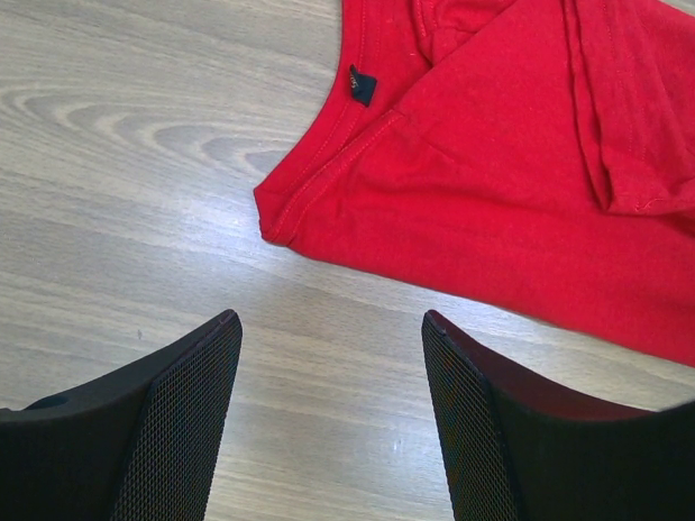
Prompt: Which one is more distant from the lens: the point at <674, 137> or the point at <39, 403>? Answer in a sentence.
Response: Out of the point at <674, 137> and the point at <39, 403>, the one further from the camera is the point at <674, 137>.

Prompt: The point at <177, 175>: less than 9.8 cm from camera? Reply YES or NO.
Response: NO

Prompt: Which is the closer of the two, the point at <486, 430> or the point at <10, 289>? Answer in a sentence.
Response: Between the point at <10, 289> and the point at <486, 430>, the nearer to the camera turns out to be the point at <486, 430>.

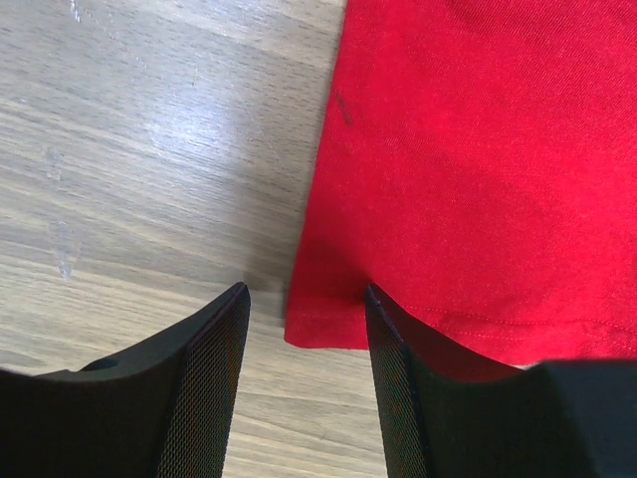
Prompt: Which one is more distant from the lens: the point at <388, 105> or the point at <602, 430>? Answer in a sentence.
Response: Out of the point at <388, 105> and the point at <602, 430>, the one further from the camera is the point at <388, 105>.

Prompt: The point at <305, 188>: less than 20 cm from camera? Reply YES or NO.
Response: YES

